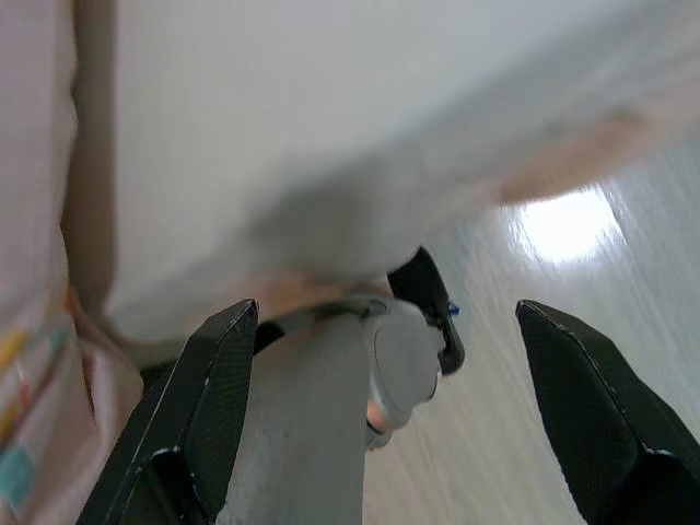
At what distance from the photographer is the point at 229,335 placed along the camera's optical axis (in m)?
0.090

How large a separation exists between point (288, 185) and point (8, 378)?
5.53 inches

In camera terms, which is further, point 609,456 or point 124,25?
point 124,25

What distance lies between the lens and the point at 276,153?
0.183 metres

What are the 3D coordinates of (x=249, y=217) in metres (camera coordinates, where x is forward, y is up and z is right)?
(0.205, 0.018, -0.046)

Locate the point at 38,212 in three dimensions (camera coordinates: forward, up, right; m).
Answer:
(0.186, 0.018, -0.132)

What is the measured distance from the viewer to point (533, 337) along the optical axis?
102 mm

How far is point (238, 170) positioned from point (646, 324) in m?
0.571

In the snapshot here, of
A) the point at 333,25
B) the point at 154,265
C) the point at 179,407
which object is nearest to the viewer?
the point at 179,407

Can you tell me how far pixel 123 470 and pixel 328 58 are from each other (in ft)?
0.503

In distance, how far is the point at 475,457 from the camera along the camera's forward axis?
63.9cm

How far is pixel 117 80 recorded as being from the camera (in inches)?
7.88

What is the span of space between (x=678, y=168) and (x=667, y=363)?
0.799ft

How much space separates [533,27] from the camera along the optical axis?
0.156 meters

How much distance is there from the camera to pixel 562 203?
57.5cm

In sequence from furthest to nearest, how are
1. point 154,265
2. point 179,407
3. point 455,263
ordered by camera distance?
point 455,263, point 154,265, point 179,407

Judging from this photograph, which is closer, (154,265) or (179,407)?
(179,407)

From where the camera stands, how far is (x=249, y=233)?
0.217 meters

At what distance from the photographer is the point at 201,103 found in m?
0.188

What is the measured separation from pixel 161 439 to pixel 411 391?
0.839ft

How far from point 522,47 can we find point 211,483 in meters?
0.169

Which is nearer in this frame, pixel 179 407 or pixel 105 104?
pixel 179 407

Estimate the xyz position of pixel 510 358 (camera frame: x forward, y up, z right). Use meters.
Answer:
(0.610, -0.142, 0.223)
